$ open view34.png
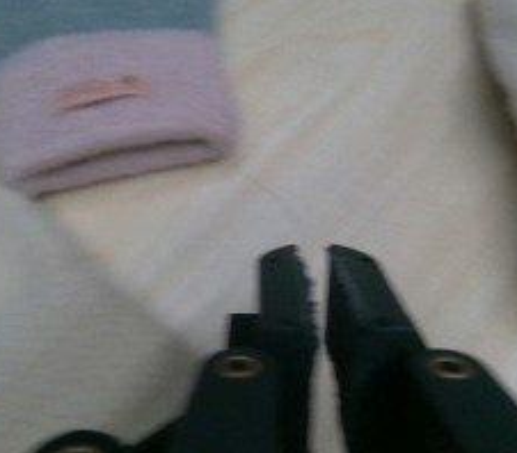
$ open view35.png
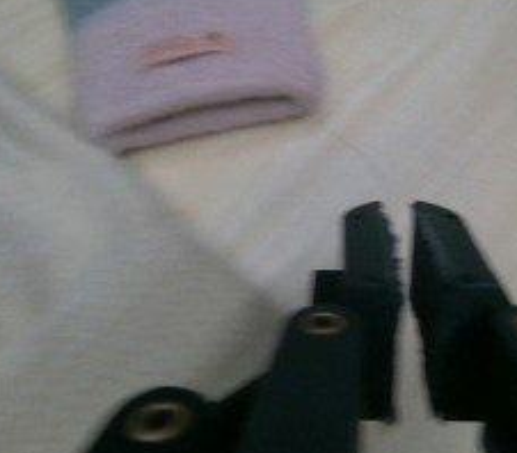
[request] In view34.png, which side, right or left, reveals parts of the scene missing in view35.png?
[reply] Right
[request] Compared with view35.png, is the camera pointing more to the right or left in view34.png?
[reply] Right
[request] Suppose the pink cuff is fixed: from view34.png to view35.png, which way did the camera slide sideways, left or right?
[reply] Left
